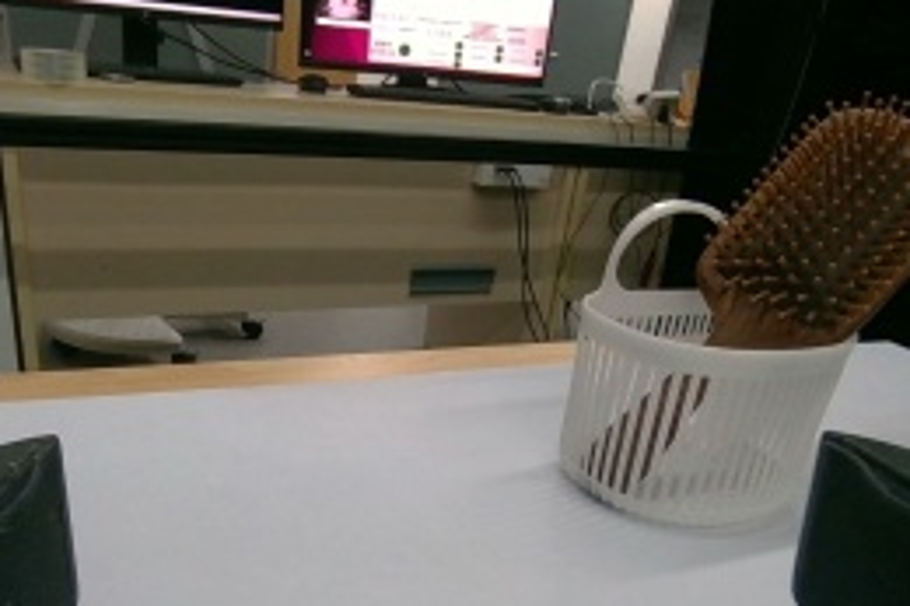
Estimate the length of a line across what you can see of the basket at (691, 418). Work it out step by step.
Physical size ≈ 11.7 cm
Edge pixels: (581, 329), (823, 410)
Size in the image = √((823 − 581)² + (410 − 329)²) = 255 px
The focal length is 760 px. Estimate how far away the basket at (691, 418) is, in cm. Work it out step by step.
Distance = focal length × physical size / size in the image = 760 × 11.7 / 255 = 34.9 cm
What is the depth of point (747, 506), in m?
0.364
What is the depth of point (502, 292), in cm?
174.0
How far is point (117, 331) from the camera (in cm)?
196.5
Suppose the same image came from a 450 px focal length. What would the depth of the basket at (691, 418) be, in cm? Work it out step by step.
Distance = focal length × physical size / size in the image = 450 × 11.7 / 255 = 20.6 cm
